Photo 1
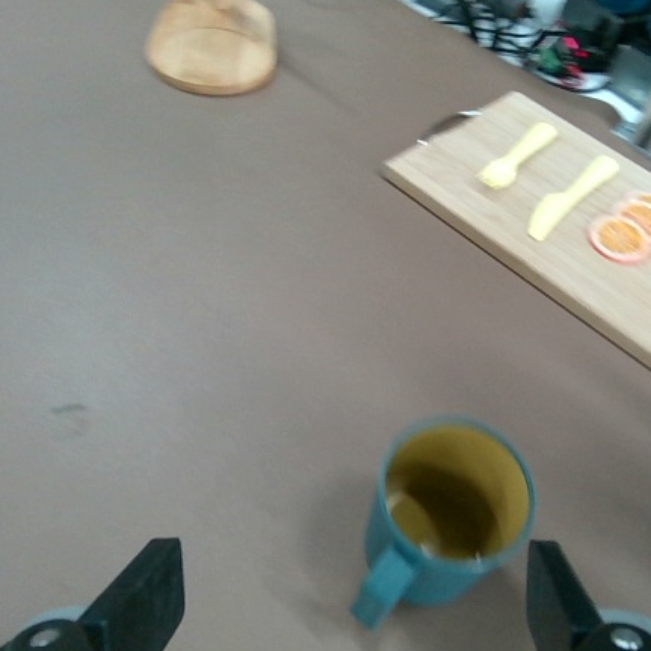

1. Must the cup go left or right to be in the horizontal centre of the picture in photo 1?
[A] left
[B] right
[A] left
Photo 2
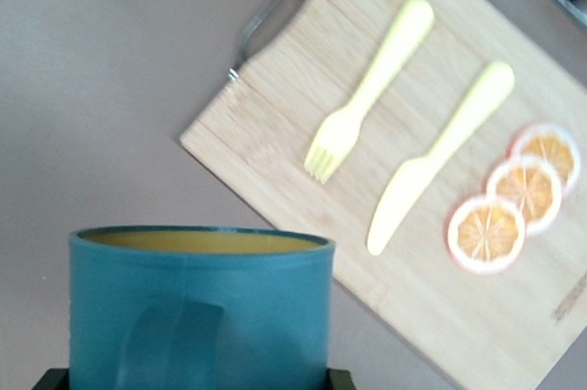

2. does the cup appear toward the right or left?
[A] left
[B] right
[A] left
